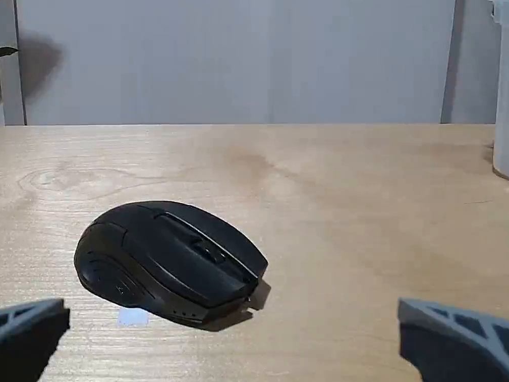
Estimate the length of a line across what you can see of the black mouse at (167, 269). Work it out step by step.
True size ~ 6.2 cm
Opposite edges: (155, 314), (186, 205)
Size in pixels = sqrt((186 - 155)**2 + (314 - 205)**2) = 113 px
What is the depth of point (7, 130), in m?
0.562
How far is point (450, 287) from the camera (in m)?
0.269
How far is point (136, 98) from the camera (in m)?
1.552
